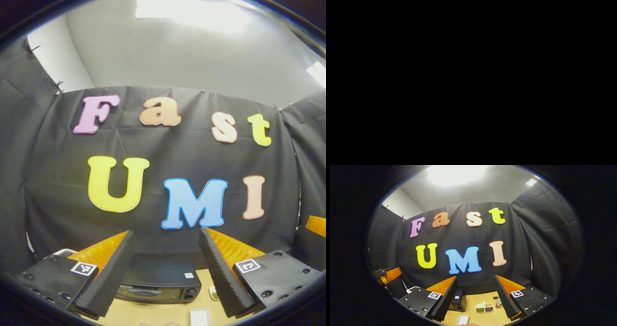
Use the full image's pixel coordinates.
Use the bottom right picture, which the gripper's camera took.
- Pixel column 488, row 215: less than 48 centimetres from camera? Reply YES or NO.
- NO
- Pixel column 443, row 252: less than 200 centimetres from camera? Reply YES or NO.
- YES
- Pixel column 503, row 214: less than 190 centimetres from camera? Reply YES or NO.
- YES
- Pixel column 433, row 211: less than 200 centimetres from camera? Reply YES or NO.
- YES
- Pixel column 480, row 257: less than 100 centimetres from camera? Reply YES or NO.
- YES
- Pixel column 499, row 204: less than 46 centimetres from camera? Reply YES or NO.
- NO
